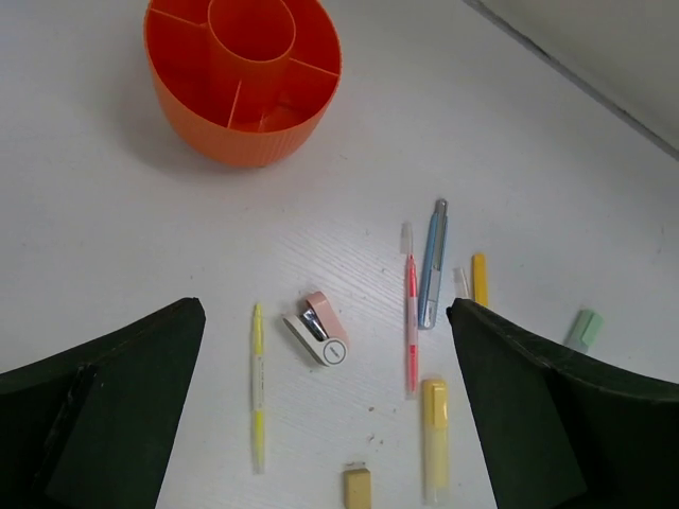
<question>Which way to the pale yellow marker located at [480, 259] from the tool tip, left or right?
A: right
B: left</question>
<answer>A</answer>
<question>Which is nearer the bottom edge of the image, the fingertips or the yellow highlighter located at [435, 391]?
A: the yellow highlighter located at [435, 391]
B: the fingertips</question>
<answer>A</answer>
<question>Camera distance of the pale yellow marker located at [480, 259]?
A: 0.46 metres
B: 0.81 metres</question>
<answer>A</answer>
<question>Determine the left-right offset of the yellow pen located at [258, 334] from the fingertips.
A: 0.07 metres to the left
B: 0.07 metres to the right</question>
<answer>A</answer>
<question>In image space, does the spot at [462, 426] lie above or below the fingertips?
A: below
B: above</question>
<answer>A</answer>
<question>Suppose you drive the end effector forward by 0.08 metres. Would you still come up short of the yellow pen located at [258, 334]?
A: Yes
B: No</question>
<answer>A</answer>
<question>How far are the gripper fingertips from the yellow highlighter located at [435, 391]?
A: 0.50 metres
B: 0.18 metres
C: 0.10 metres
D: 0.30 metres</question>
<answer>D</answer>
